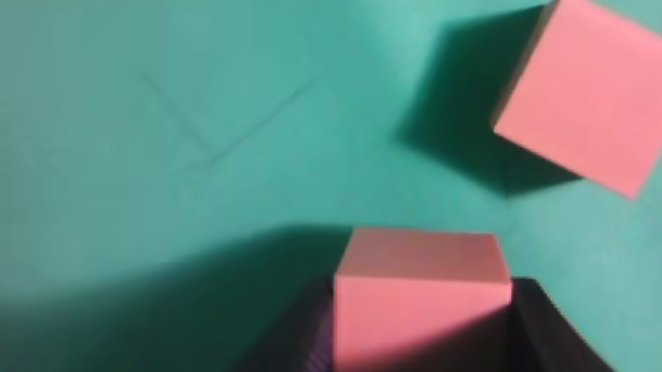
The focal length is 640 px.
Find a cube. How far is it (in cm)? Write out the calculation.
Position in the image: (595, 101)
Edges: (562, 165), (633, 23)
Apparent size = √((633 − 562)² + (165 − 23)²) = 159 px
Real size ≈ 3.0 cm
Depth = focal length × real size ÷ apparent size = 640 × 3.0 ÷ 159 = 12.1 cm
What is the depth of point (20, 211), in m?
0.166
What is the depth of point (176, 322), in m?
0.166
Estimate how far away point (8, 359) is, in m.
0.172
